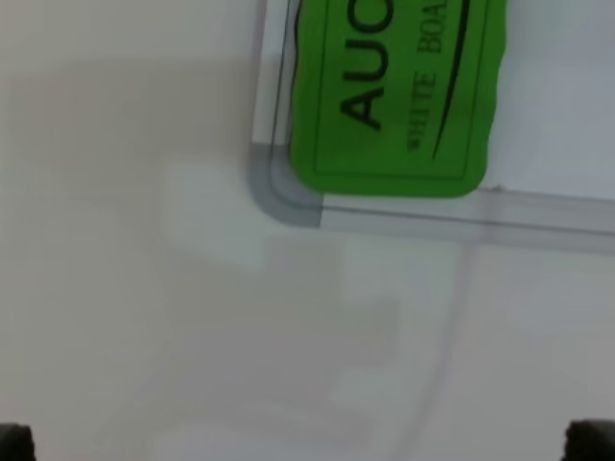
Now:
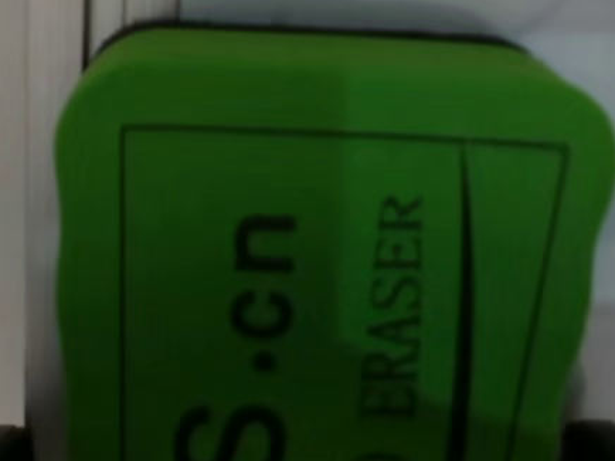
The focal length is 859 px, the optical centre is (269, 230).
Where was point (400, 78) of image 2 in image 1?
out of view
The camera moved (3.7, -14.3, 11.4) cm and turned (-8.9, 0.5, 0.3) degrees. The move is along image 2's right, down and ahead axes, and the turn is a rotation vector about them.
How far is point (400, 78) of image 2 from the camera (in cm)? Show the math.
Match in image 1: out of view, so can't triangulate
Estimated depth: about 9.9 cm
